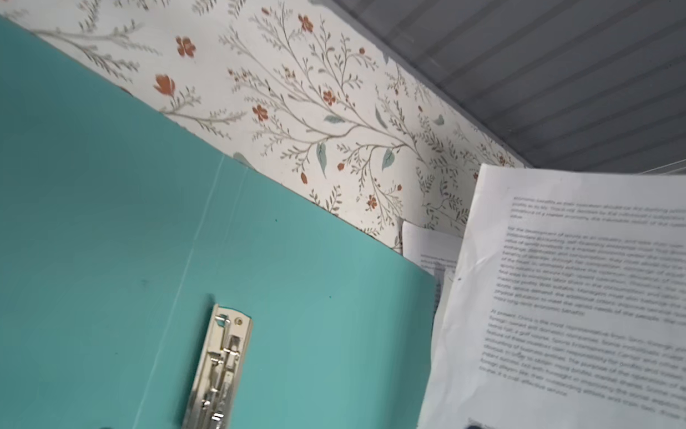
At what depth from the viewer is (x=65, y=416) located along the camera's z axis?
170 mm

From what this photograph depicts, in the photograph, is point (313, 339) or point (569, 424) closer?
point (569, 424)

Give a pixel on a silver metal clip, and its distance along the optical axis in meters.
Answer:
(213, 397), 0.222 meters

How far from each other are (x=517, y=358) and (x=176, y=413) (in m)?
0.224

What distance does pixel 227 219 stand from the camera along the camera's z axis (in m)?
0.266

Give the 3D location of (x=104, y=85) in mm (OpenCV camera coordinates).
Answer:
(-159, -80, 231)

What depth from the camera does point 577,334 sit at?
0.263 m

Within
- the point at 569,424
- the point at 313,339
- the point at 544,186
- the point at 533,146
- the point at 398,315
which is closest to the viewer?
the point at 569,424

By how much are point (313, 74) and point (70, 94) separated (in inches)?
8.69

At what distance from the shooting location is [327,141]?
0.365 m

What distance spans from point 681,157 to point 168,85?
801 mm

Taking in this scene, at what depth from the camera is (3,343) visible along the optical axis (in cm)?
16.1

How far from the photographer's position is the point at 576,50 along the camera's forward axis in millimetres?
525

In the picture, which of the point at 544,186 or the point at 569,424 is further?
the point at 544,186

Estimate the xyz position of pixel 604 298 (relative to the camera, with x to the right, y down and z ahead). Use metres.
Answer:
(0.166, 0.052, 0.269)

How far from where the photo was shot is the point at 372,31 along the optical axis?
0.493 m

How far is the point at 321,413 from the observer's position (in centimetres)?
27.7

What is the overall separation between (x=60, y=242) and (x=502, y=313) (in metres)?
0.291
